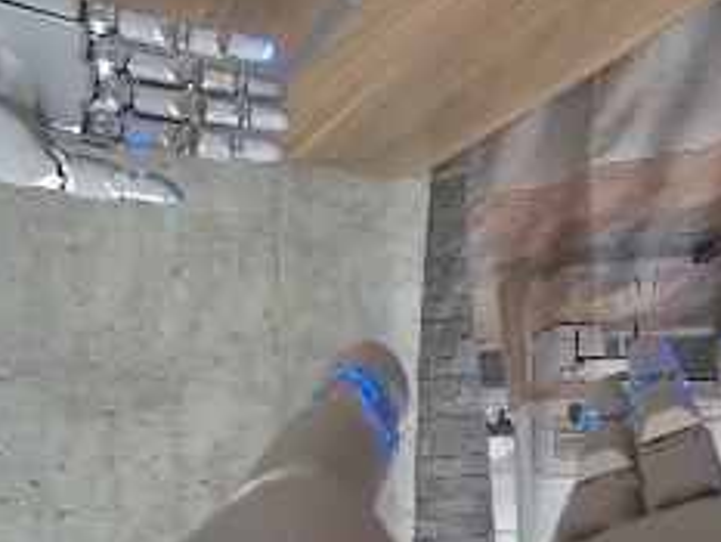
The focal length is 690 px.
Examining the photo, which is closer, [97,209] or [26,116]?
[26,116]

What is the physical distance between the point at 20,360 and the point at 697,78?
71.6 centimetres

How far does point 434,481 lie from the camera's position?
88.3 centimetres

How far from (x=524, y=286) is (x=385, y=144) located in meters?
0.257

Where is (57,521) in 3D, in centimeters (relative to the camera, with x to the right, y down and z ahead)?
(-30.3, 24.3, 78.5)

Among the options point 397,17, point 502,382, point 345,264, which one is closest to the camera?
point 397,17

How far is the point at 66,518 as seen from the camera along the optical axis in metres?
0.788

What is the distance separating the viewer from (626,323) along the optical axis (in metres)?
0.610

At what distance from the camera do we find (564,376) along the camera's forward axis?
2.152ft

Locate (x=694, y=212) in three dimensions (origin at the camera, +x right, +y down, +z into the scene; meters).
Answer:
(0.293, -0.049, 0.560)

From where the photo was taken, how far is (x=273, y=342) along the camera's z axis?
0.898 meters

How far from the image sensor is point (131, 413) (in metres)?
0.828

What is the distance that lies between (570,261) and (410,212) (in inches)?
14.00

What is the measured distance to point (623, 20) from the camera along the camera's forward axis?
1.895 ft

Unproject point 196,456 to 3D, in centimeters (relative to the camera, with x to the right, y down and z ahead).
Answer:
(-18.0, 20.1, 84.5)

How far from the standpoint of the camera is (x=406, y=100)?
0.760 metres

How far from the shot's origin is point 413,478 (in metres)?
0.921

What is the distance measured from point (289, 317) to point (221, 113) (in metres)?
0.459

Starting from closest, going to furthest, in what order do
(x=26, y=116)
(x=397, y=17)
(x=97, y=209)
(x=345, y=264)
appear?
(x=26, y=116) < (x=397, y=17) < (x=97, y=209) < (x=345, y=264)

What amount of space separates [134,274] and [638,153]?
56.9cm

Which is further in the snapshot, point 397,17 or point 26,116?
point 397,17

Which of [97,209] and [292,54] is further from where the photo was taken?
[97,209]

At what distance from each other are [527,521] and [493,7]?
0.473m
